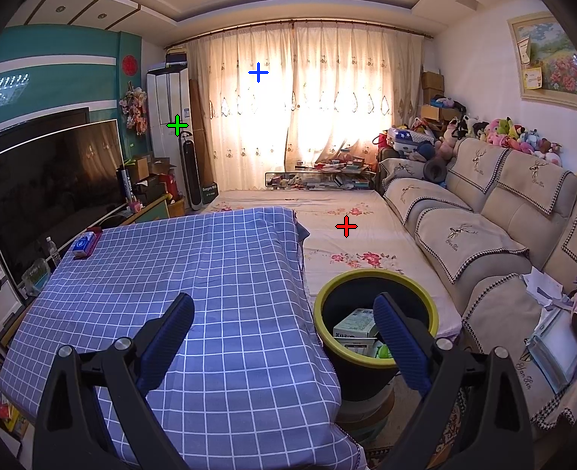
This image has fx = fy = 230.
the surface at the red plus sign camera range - 1.71 m.
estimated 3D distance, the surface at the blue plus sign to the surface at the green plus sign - 1.16 m.
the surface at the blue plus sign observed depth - 2.32 m.
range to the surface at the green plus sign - 2.26 m.
